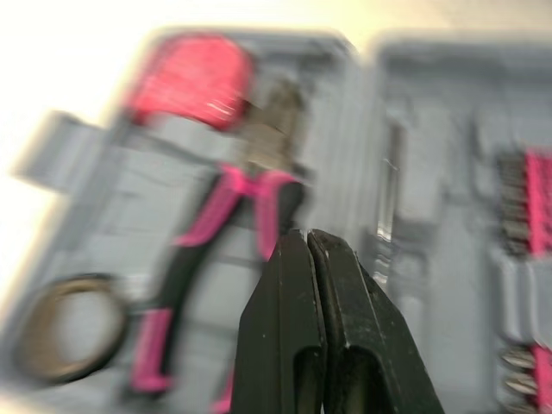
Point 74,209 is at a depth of sixteen centimetres.
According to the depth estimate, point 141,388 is twelve centimetres from the camera.
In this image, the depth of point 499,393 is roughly eleven centimetres.
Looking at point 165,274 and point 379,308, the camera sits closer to point 379,308.
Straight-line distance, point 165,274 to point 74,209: six centimetres.
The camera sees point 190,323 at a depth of fourteen centimetres.
